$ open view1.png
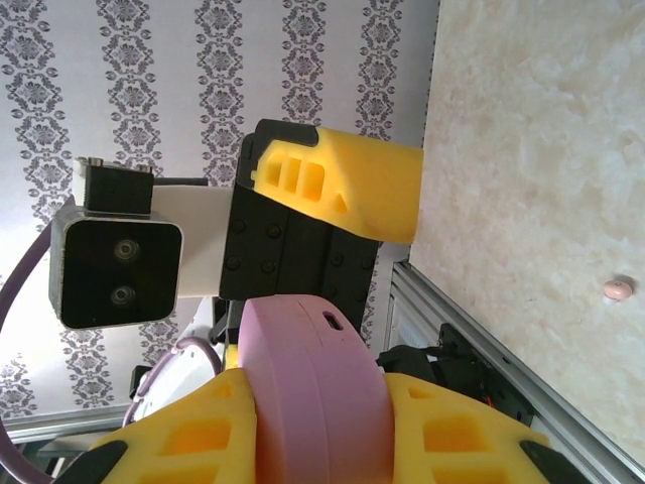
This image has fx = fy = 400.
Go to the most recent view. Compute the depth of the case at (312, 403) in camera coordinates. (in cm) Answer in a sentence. Measured from the camera, the case at (312, 403) is 7.2 cm away.
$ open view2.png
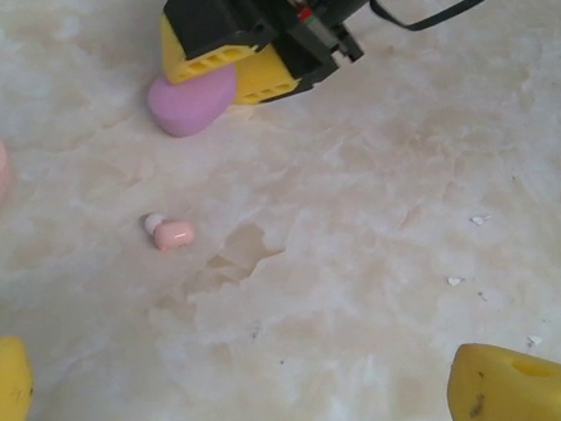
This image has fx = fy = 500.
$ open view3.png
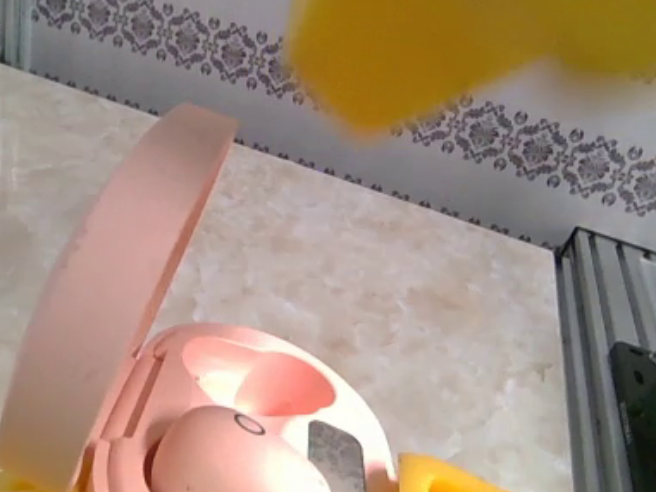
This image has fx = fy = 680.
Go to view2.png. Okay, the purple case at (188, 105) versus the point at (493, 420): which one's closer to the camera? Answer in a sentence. In the depth comparison of the purple case at (188, 105) and the point at (493, 420), the closer one is the point at (493, 420).
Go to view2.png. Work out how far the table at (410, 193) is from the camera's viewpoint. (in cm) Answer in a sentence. As far as I can tell, the table at (410, 193) is 33.9 cm from the camera.
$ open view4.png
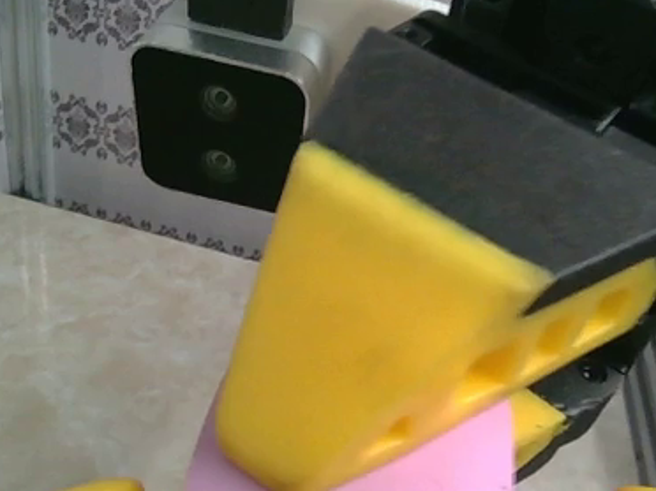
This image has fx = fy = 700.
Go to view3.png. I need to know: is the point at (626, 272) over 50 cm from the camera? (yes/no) Yes.
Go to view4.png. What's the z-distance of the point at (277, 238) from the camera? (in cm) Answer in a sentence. The image puts the point at (277, 238) at a depth of 8.7 cm.
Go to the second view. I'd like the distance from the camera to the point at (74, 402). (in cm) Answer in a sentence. Relative to the camera, the point at (74, 402) sits at a depth of 23.1 cm.
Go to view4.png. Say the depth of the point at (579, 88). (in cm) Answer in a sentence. The point at (579, 88) is at a depth of 11.6 cm.
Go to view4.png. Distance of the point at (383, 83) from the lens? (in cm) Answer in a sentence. From where the picture was taken, the point at (383, 83) is about 10.1 cm away.
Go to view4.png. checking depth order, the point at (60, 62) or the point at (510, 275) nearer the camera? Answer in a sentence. Depth-wise, of the point at (60, 62) and the point at (510, 275), the nearer is the point at (510, 275).
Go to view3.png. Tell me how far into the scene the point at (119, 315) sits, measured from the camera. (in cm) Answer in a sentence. From where the picture was taken, the point at (119, 315) is about 6.3 cm away.
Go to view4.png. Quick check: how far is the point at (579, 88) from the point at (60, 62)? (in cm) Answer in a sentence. distance from the point at (579, 88) to the point at (60, 62) is roughly 79.0 cm
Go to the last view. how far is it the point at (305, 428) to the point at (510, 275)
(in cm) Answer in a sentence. Taking depth into account, the point at (305, 428) and the point at (510, 275) are 3.0 cm apart.
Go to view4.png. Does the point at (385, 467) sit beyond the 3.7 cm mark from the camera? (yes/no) Yes.
